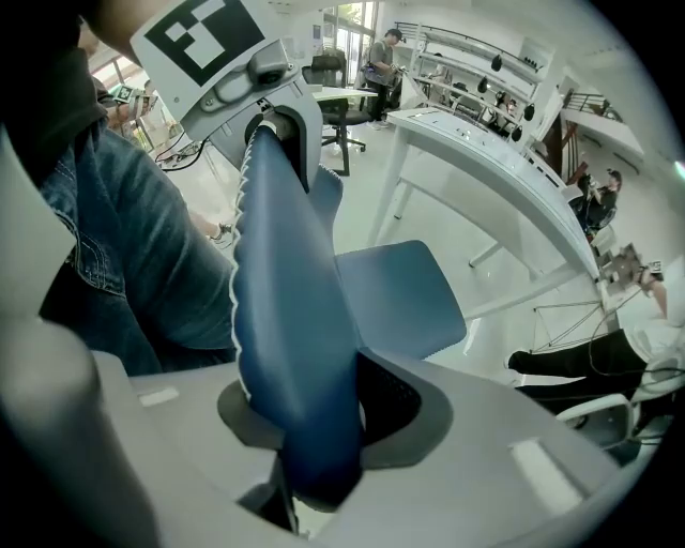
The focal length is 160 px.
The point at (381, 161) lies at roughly 160.3 cm from the camera.
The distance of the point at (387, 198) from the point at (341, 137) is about 95.0 cm.
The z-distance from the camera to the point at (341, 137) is 108.9 cm.
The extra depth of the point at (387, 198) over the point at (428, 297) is 11.8 cm.
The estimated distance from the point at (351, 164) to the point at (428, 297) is 161.1 cm.
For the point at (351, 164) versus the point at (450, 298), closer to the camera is the point at (450, 298).
